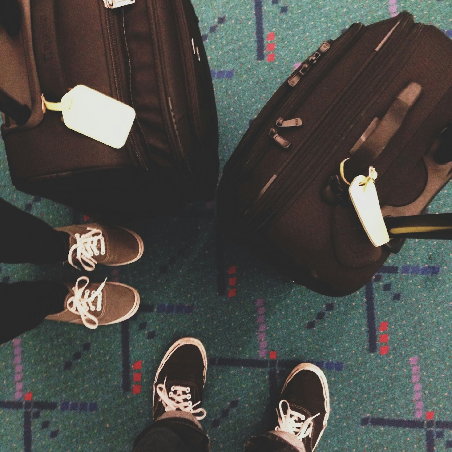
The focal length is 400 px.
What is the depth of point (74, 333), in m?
0.891
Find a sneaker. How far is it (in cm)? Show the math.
Location: (98, 303)
Endpoints: (45, 317), (139, 299)
Apparent size = √((139 − 45)² + (317 − 299)²) = 96 px
Actual size ≈ 20.0 cm
Depth = focal length × actual size ÷ apparent size = 400 × 20.0 ÷ 96 = 83.3 cm
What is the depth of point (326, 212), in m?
0.596
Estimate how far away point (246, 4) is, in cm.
88.5
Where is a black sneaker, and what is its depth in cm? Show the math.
Location: (181, 379)
Endpoints: (173, 410), (192, 337)
Apparent size = √((192 − 173)² + (410 − 337)²) = 75 px
Actual size ≈ 16.0 cm
Depth = focal length × actual size ÷ apparent size = 400 × 16.0 ÷ 75 = 85.3 cm
